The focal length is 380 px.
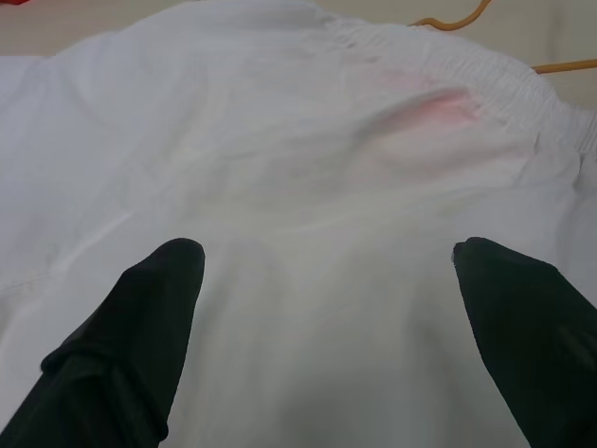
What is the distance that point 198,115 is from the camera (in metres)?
0.206

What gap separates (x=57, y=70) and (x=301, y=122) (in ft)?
0.644

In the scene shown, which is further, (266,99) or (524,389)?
(266,99)

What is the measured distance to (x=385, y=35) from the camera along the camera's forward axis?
21.9 cm

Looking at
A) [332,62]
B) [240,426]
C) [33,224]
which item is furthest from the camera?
[332,62]

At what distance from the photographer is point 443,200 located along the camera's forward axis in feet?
0.523

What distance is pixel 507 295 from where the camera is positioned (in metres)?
0.075

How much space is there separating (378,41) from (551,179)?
0.124 meters

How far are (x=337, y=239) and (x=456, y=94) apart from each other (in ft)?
0.325

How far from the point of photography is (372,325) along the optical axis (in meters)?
0.124

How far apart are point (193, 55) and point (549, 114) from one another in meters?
0.204

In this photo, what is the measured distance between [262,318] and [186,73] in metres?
0.169

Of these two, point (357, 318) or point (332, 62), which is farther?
point (332, 62)

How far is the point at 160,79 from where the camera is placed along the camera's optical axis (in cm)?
22.9

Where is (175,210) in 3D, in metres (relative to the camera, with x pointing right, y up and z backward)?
(-0.056, 0.006, -0.170)

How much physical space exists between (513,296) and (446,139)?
118 millimetres

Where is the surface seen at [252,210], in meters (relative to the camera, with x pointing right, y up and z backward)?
(-0.021, 0.006, -0.168)

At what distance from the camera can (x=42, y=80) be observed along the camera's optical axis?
0.845 ft

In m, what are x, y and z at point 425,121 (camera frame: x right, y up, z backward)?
(0.062, 0.050, -0.182)

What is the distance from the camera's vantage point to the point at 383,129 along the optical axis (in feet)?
0.594

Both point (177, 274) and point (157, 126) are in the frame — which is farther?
point (157, 126)

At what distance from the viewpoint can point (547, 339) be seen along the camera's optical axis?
2.54 inches

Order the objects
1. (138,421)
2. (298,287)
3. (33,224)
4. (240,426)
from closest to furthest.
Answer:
(138,421) → (240,426) → (298,287) → (33,224)
